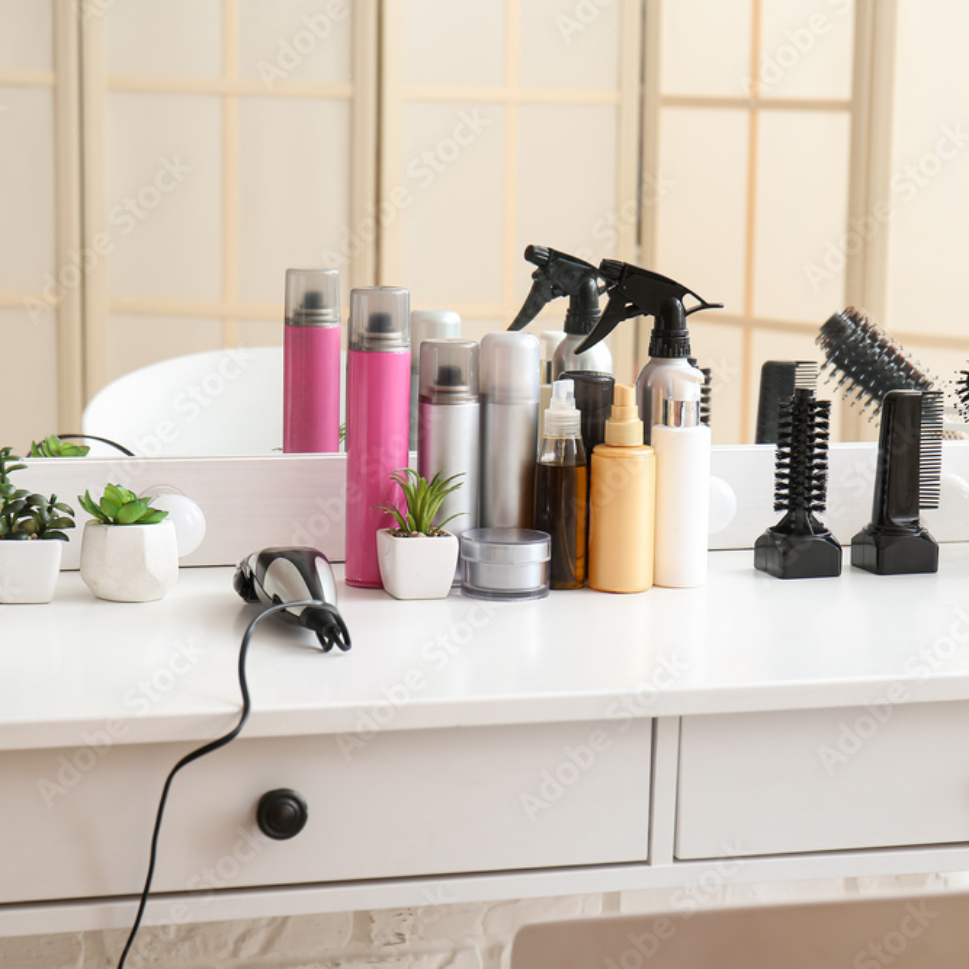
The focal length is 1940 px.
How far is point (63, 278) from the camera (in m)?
1.585
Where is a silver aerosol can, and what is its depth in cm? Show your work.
Position in the image: (451, 424)
Edge pixels: (445, 340), (459, 533)
Size in the image = sqrt((459 - 445)^2 + (533 - 340)^2) = 194 px
Physical size: about 15.3 cm
Depth = focal length * physical size / size in the image = 1940 * 15.3 / 194 = 153.0 cm
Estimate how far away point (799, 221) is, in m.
1.732
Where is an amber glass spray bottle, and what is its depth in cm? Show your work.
Position in the image: (562, 488)
Edge pixels: (560, 381), (567, 587)
Size in the image = sqrt((567 - 560)^2 + (587 - 381)^2) = 206 px
Physical size: about 16.2 cm
Depth = focal length * physical size / size in the image = 1940 * 16.2 / 206 = 152.6 cm
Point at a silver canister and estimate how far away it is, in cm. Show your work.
Position in the image: (509, 429)
Edge pixels: (506, 528), (510, 333)
Size in the image = sqrt((510 - 506)^2 + (528 - 333)^2) = 195 px
Physical size: about 15.4 cm
Depth = focal length * physical size / size in the image = 1940 * 15.4 / 195 = 153.2 cm
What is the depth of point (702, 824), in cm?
134.2
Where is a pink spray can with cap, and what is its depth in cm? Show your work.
Position in the image: (375, 420)
Edge pixels: (363, 586), (384, 286)
Size in the image = sqrt((384 - 363)^2 + (586 - 286)^2) = 301 px
Physical size: about 23.6 cm
Depth = focal length * physical size / size in the image = 1940 * 23.6 / 301 = 152.1 cm
